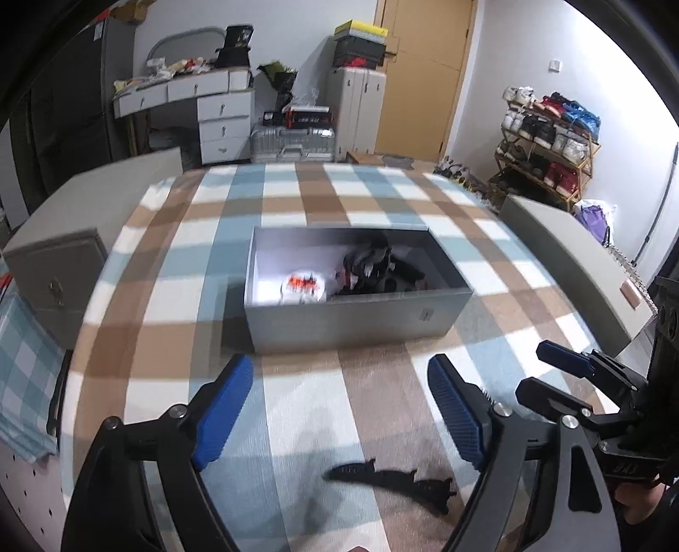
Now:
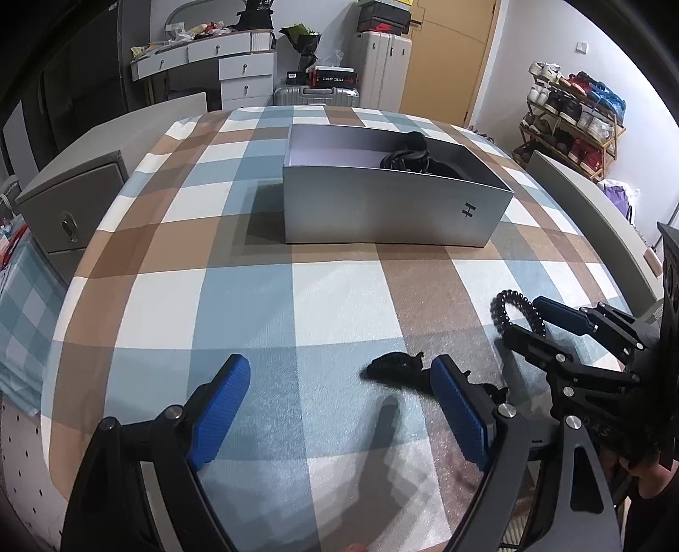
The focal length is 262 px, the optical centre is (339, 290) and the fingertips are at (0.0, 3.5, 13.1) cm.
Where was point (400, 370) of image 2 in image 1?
[356, 474]
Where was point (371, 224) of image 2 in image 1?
[333, 339]
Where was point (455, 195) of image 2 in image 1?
[411, 308]
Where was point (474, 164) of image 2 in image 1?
[437, 251]
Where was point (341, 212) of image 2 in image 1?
[303, 334]
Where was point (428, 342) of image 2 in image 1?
[383, 444]
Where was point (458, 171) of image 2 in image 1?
[419, 265]
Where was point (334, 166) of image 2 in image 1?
[293, 302]
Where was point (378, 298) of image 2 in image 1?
[339, 409]
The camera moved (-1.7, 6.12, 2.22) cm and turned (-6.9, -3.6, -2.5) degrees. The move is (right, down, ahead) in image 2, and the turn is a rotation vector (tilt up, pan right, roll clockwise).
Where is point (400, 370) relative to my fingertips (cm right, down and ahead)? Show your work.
In image 1: (356, 474)
Lens distortion: too large to triangulate
Depth ≈ 13.1 cm
Right of the camera ≈ 3.2 cm
Down from the camera ≈ 4.2 cm
From the fingertips = (right, down, depth) − fingertips = (3.2, 4.2, 13.1) − (0.0, 3.5, 13.1) = (3.2, 0.7, 0.0) cm
Is that point where the fingertips would close? maybe
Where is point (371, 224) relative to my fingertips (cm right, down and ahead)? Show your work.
In image 1: (333, 339)
Lens distortion: small
Corrected for the turn = (333, 339) rotated by (6.9, 3.6, 2.5) degrees = (348, 307)
Disparity in y = 307 − 224 = 83 px
Pixels from centre = 307 − 290 = 17 px
Depth = (focal length × move down − pixels from centre × move ahead) ÷ disparity = (262 × 6.12 − 17 × 2.22) ÷ 83 = (1603.44 − 37.74) ÷ 83 = 1565.7 ÷ 83 = 18.9 cm
Right of the camera = (x − centre x) × depth ÷ focal length = (371 − 339) × 18.9 ÷ 262 = 2.3 cm
Down from the camera = (y − centre y) × depth ÷ focal length = (224 − 290) × 18.9 ÷ 262 = -4.8 cm
From the fingertips = (right, down, depth) − fingertips = (2.3, -4.8, 18.9) − (0.0, 3.5, 13.1) = (2.3, -8.3, 5.8) cm
Is that point where the fingertips would close? no
